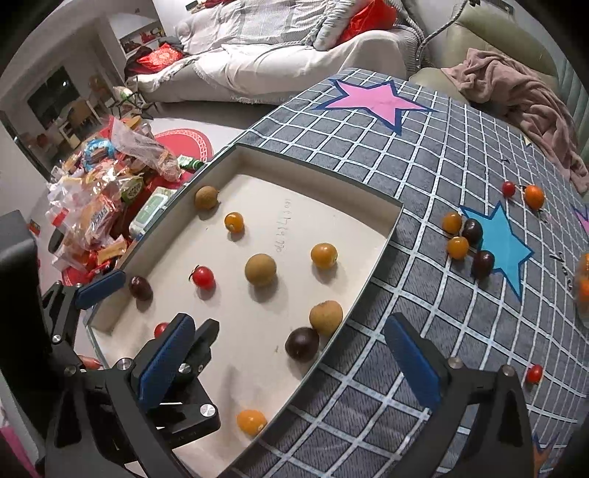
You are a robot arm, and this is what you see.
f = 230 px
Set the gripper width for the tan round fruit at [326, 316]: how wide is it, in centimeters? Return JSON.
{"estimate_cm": 2.6}
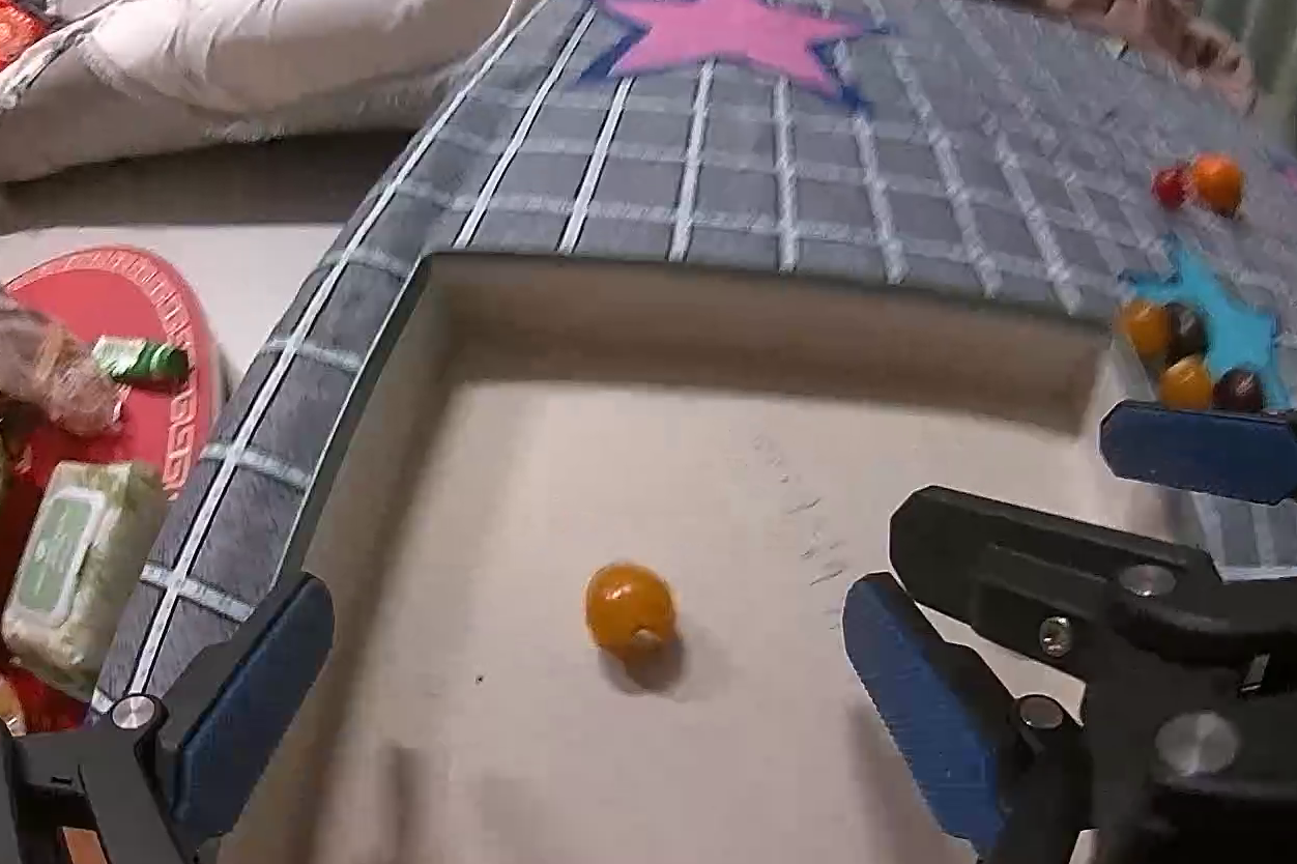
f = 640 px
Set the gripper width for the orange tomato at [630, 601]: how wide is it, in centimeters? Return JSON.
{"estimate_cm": 1.8}
